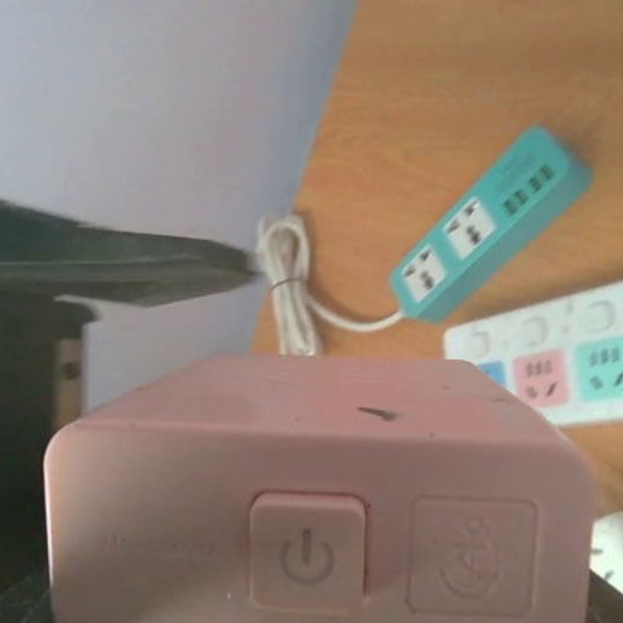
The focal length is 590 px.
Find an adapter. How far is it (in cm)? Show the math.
Position in the image: (336, 538)
Opposite edges: (50, 537), (589, 537)
Span in pixels = 589 - 50 = 539 px
Physical span ≈ 5.8 cm
Depth = focal length * physical span / span in pixels = 590 * 5.8 / 539 = 6.3 cm
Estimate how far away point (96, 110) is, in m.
0.547
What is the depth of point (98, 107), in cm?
54.7
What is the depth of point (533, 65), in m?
0.428
